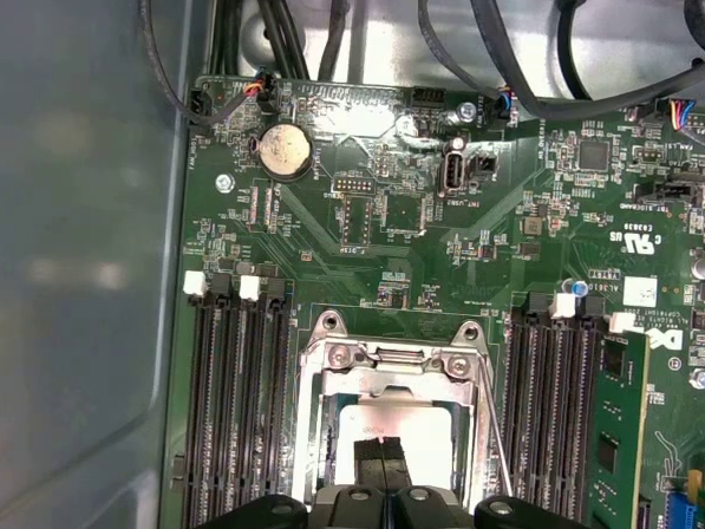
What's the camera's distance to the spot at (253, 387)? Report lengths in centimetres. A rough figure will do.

The depth of the spot at (253, 387) is 18cm.

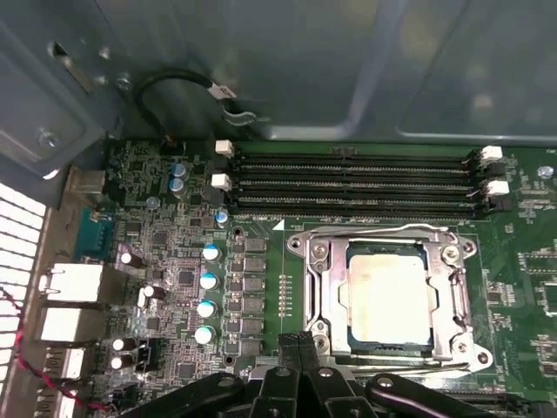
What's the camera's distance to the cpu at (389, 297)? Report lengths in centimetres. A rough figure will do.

The depth of the cpu at (389, 297) is 17cm.

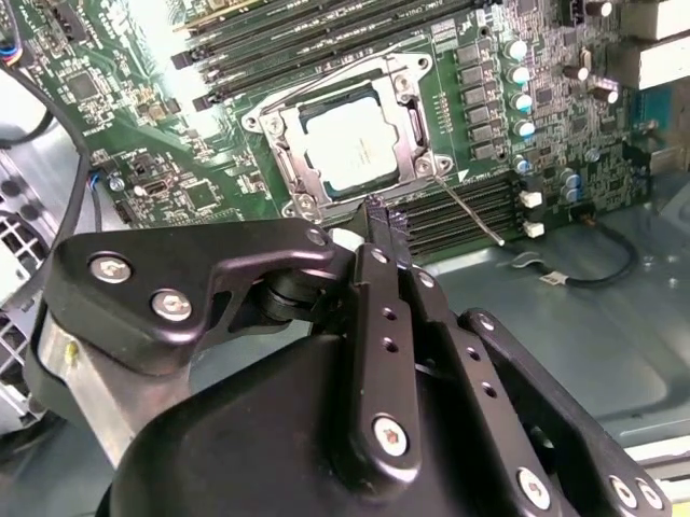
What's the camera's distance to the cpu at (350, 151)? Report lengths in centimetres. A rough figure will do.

The depth of the cpu at (350, 151) is 23cm.

